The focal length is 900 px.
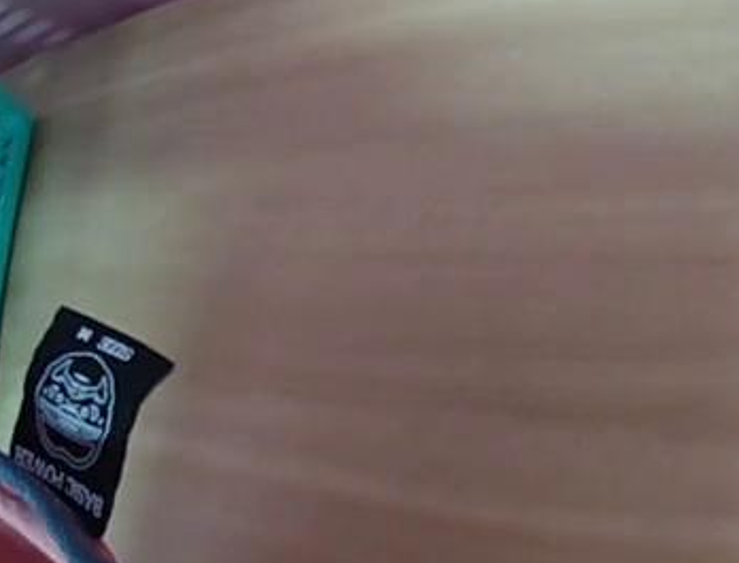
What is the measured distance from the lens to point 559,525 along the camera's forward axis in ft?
0.76

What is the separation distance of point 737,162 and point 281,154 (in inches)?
6.86

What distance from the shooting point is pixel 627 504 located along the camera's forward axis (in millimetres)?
221

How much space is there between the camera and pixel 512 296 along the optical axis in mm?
259

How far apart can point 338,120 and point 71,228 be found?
0.569ft

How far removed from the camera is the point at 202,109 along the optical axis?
1.237 feet

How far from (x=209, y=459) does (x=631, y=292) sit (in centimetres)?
17.0

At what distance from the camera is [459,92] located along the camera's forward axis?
291mm

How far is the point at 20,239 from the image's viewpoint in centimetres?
45.9

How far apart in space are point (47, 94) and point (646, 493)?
399mm

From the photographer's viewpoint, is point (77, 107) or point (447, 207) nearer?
point (447, 207)

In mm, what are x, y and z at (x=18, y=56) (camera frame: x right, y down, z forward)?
(-227, -152, 537)

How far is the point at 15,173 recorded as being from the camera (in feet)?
1.52

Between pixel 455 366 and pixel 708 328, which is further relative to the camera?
pixel 455 366

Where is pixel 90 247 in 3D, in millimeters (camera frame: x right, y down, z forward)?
(-131, -18, 409)

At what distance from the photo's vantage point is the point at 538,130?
26.7cm

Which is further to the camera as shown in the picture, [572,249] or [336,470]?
[336,470]
